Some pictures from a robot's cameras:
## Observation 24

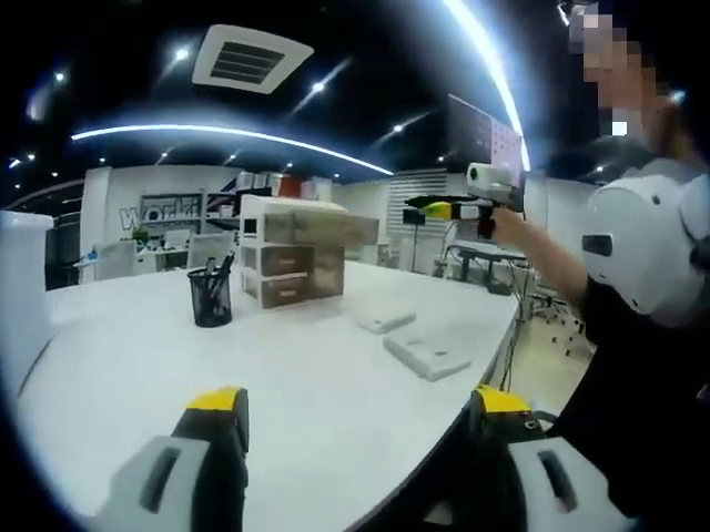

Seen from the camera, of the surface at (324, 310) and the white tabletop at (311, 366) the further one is the surface at (324, 310).
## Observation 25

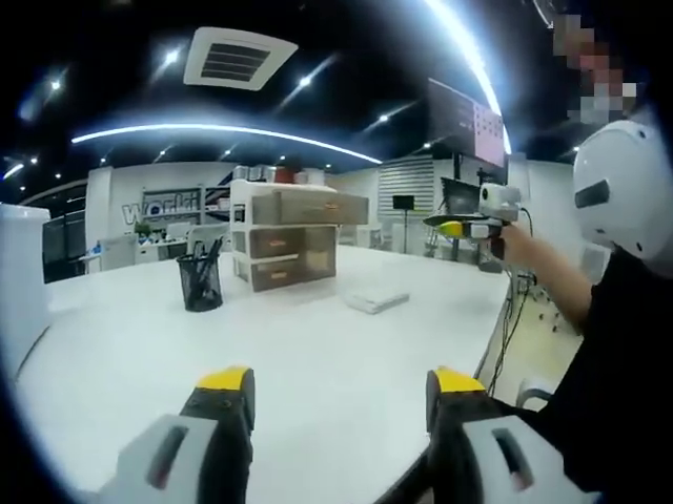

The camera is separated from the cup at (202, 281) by 34.6 cm.
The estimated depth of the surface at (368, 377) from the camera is 20.7 cm.
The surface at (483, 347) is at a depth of 24.0 cm.
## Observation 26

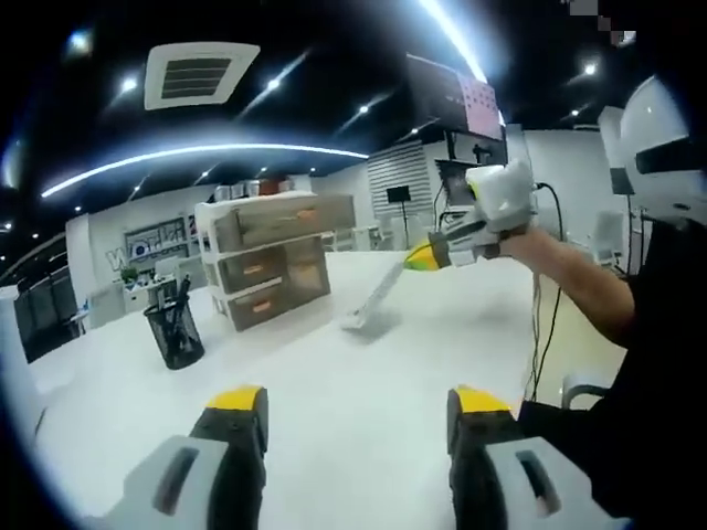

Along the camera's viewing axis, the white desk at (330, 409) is 19.1 cm out.
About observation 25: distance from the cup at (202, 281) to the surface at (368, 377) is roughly 32.3 cm
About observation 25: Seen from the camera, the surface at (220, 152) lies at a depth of 403.7 cm.
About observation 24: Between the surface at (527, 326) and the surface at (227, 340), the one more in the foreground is the surface at (227, 340).
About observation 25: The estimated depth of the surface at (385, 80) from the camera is 214.0 cm.
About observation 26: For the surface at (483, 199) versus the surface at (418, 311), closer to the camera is the surface at (483, 199).
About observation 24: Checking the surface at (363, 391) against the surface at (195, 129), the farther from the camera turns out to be the surface at (195, 129).
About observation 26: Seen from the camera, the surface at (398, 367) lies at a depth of 23.9 cm.
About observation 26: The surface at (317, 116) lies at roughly 305.6 cm from the camera.
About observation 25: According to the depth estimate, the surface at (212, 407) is 6.4 cm from the camera.
